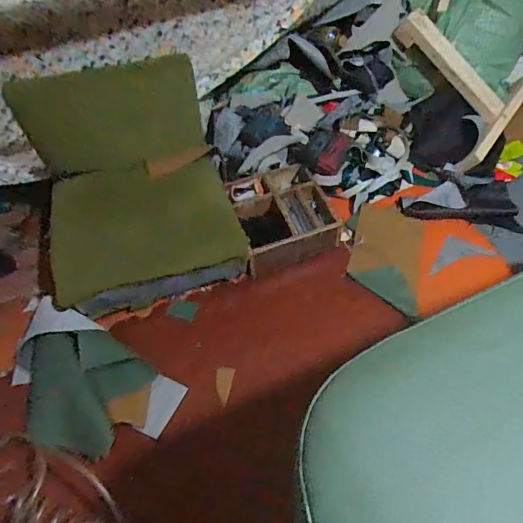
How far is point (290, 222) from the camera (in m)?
1.00
